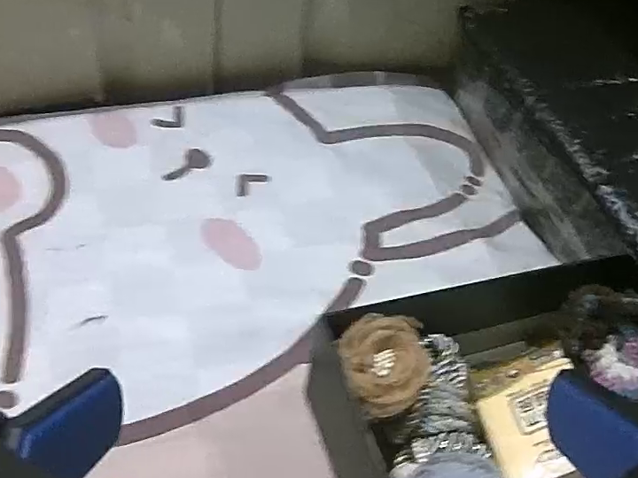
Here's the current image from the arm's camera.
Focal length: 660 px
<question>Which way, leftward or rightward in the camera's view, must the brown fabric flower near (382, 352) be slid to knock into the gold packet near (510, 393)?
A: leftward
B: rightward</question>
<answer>B</answer>
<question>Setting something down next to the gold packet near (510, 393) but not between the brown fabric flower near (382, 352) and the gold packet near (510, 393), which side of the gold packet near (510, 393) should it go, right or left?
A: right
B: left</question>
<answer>A</answer>
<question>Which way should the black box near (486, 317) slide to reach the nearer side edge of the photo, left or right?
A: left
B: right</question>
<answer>B</answer>
